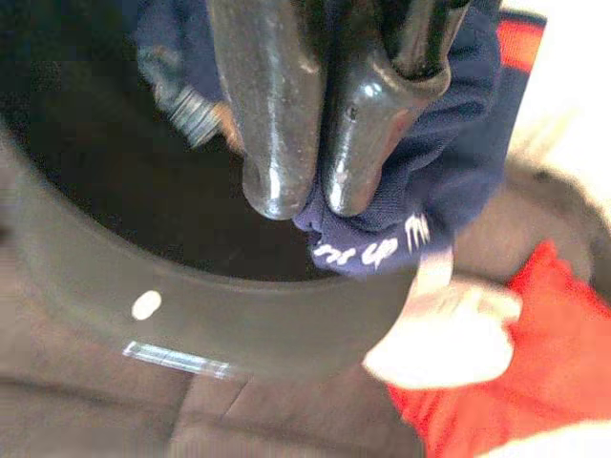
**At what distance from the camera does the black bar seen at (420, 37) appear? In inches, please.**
2.3 in

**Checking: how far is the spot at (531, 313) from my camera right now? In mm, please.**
678 mm

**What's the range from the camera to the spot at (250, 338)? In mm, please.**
376 mm

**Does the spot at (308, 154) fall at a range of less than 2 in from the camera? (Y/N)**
N

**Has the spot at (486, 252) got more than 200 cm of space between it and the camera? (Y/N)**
N

